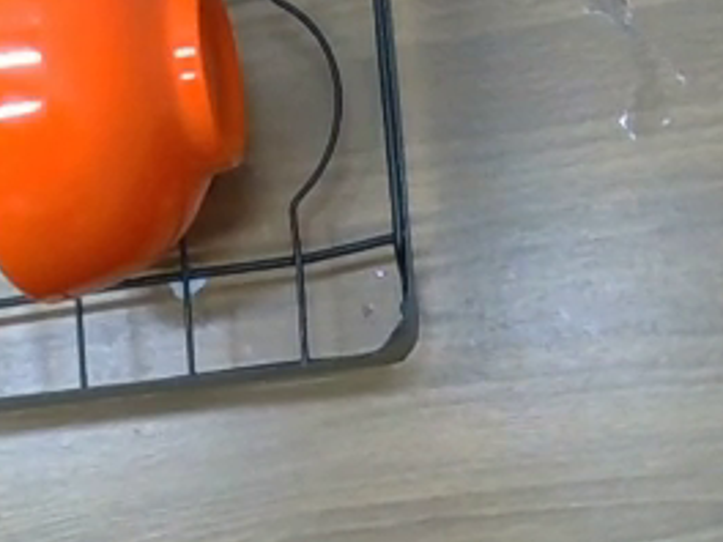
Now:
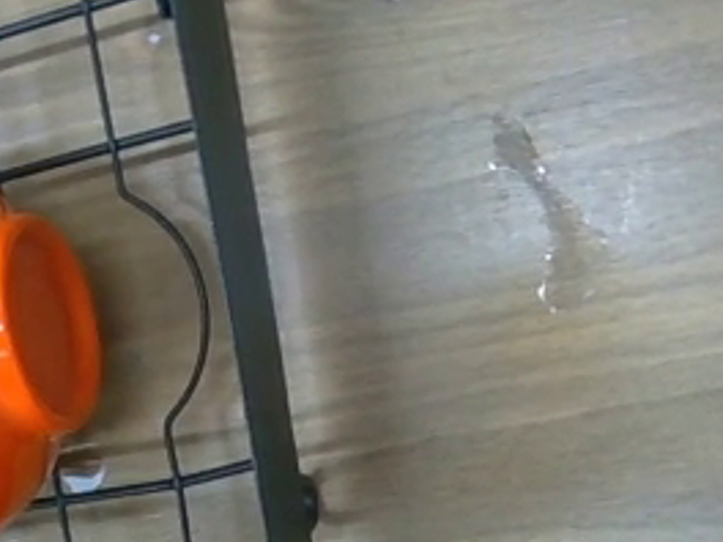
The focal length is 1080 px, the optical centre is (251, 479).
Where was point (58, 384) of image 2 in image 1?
[220, 127]
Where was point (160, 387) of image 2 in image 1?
[272, 198]
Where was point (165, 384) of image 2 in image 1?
[278, 195]
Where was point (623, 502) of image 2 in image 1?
[686, 310]
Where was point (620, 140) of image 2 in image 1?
out of view
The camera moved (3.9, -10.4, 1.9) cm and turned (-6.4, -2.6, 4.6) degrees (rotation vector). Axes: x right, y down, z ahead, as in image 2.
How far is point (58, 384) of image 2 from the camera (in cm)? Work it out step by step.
Match in image 1: (220, 127)
Lens distortion: small
With the camera's turn undone = (220, 127) rotated by (6.4, 2.6, -4.6) degrees = (234, -10)
Shift in y = -10 - 384 = -394 px
Pixels from centre = -10 - 479 = -489 px
Depth = (focal length × move down - pixels from centre × move ahead) / shift = (1080 × (-10.4) - (-489) × 1.9) / (-394) = (-11232 - (-929.1)) / (-394) = -10302.9 / (-394) = 26.1 cm
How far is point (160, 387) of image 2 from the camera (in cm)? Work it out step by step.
Match in image 1: (272, 198)
Lens distortion: small
With the camera's turn undone = (272, 198) rotated by (6.4, 2.6, -4.6) degrees = (294, 62)
Shift in y = 62 - 387 = -325 px
Pixels from centre = 62 - 479 = -417 px
Depth = (focal length × move down - pixels from centre × move ahead) / shift = (1080 × (-10.4) - (-417) × 1.9) / (-325) = (-11232 - (-792.3)) / (-325) = -10439.7 / (-325) = 32.1 cm
